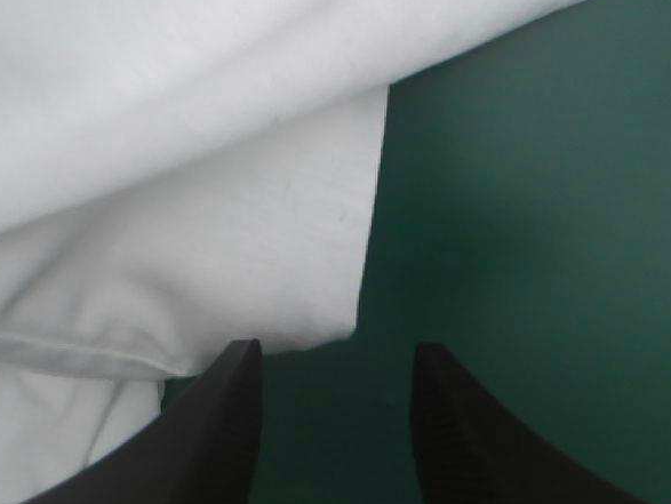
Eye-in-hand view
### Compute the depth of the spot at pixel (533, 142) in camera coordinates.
Close to 151 millimeters.

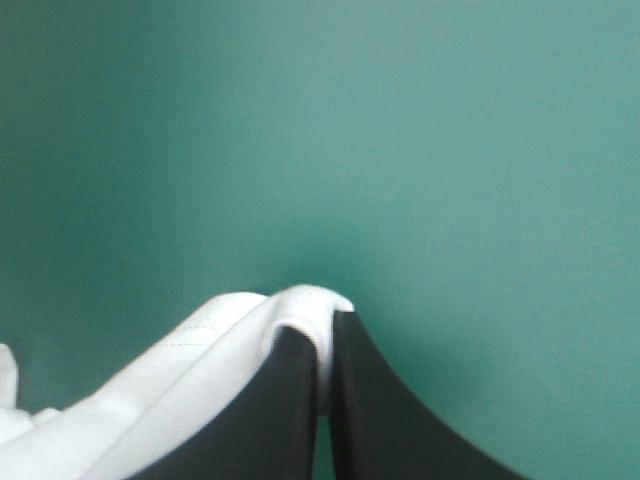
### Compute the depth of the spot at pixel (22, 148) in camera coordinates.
Close to 166 millimeters.

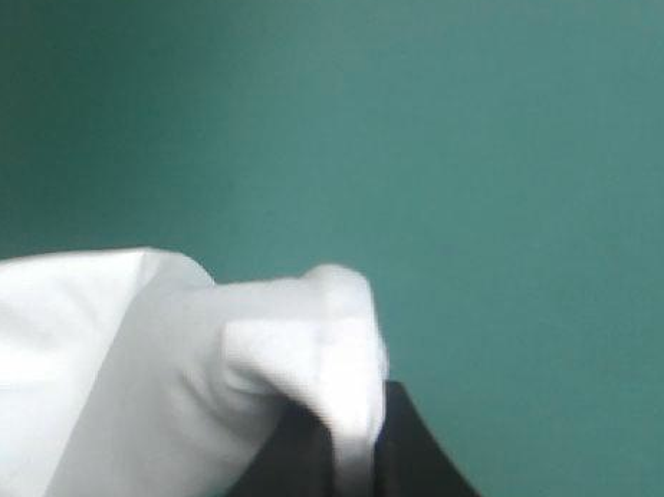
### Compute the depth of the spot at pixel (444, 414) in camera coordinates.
Close to 305 millimeters.

